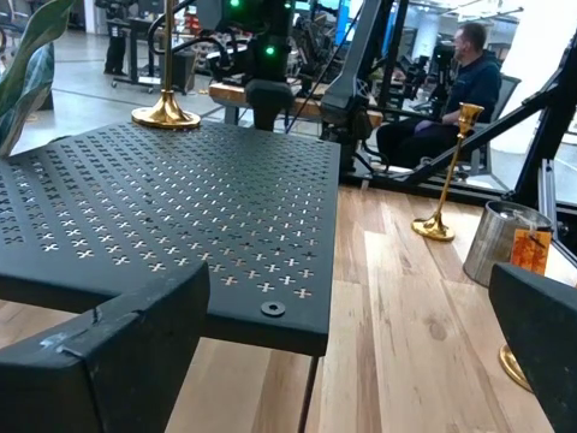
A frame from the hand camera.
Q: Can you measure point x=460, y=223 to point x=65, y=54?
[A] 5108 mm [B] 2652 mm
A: A
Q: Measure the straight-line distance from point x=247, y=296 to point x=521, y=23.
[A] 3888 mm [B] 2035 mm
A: A
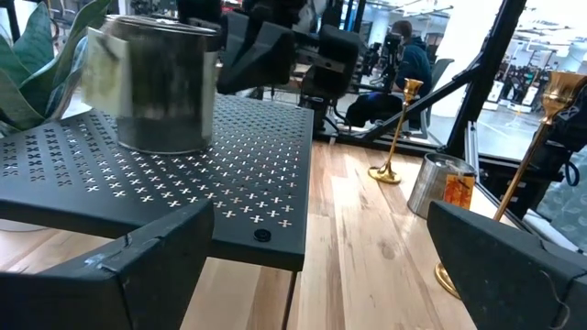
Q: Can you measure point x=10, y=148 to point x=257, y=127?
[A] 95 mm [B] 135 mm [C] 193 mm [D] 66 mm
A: C
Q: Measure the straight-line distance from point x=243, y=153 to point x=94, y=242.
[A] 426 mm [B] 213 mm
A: B
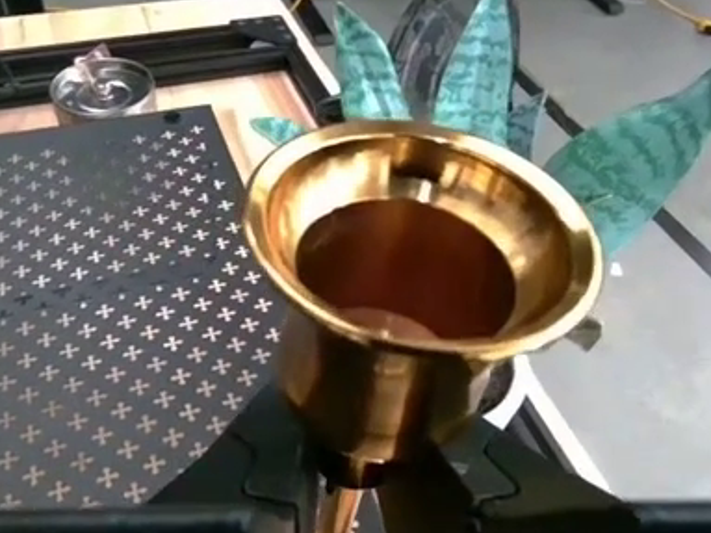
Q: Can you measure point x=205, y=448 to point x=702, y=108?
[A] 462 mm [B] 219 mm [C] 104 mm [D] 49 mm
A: B
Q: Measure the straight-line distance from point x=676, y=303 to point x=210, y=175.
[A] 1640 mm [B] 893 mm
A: A
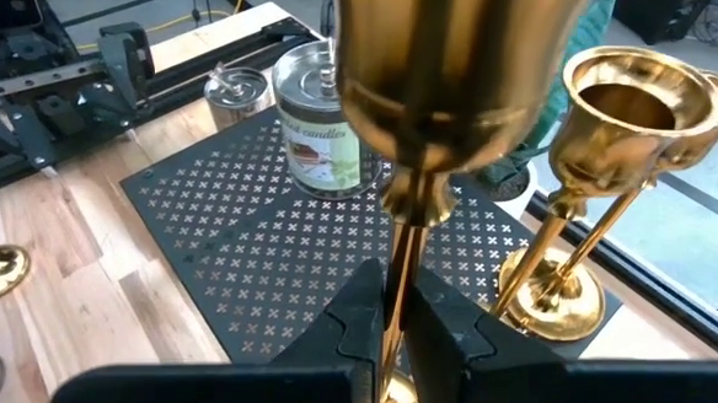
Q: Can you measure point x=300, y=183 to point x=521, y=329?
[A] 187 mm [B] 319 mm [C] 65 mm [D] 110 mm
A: A
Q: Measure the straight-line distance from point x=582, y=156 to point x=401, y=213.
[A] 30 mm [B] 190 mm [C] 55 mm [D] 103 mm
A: C
